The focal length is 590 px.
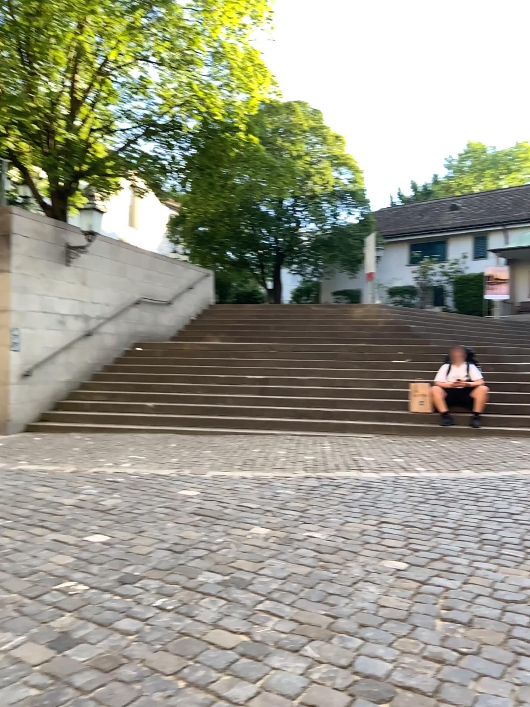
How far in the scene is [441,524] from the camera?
4.20 metres

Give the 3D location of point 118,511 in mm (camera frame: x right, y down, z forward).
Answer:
(-1156, 1315, 4676)

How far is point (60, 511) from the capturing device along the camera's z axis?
15.5 ft

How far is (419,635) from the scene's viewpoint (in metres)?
2.56

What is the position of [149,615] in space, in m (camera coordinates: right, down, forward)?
(-0.54, 1.28, 2.79)

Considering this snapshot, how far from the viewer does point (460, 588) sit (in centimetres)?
304

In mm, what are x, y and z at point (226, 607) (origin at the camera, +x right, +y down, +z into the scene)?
(-182, 1269, 2848)

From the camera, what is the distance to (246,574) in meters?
3.27

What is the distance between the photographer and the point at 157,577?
3.25 m

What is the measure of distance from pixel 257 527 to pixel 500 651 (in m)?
2.06

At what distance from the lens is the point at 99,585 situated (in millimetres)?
3162

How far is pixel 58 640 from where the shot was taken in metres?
2.57

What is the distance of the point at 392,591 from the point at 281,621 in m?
0.67

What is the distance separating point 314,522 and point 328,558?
789 millimetres

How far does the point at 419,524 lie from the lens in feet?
13.8
